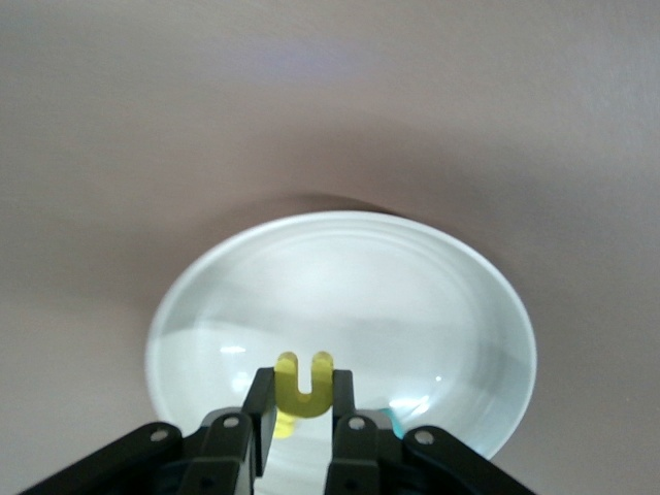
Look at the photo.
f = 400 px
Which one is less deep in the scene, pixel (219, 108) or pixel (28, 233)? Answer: pixel (219, 108)
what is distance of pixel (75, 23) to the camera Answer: 6.5 inches
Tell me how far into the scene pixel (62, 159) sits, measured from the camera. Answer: 7.4 inches
